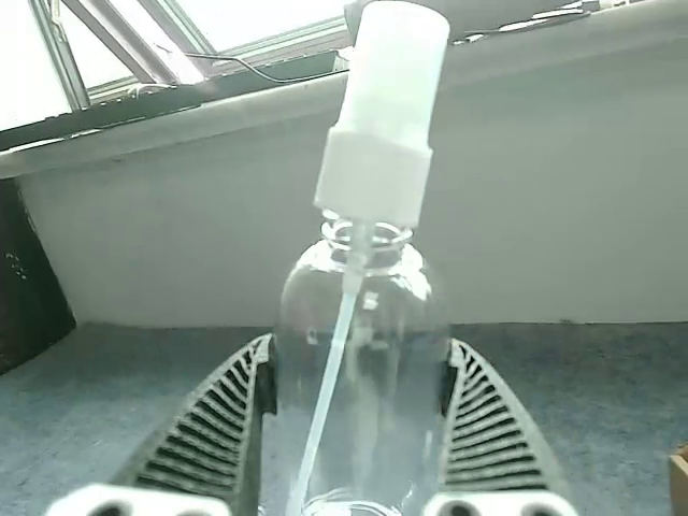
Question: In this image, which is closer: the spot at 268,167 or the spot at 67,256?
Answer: spot at 268,167

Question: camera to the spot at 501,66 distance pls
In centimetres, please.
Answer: 38.9

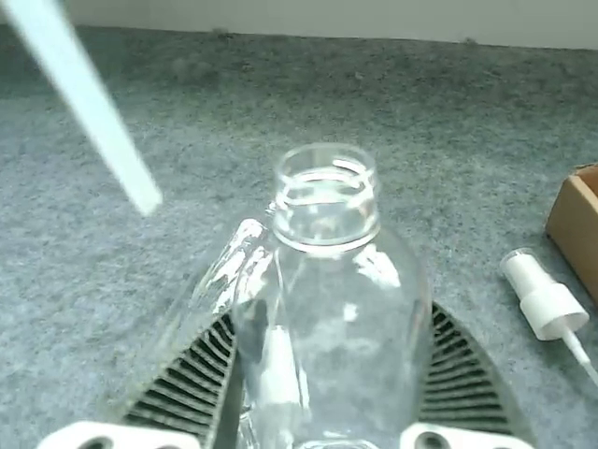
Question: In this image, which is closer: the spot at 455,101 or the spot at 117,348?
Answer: spot at 117,348

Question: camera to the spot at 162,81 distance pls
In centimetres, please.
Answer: 38.4

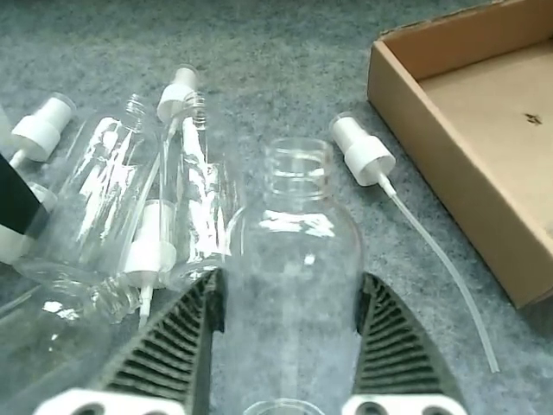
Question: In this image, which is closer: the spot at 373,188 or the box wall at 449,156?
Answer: box wall at 449,156

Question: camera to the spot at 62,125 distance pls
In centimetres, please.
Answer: 24.3

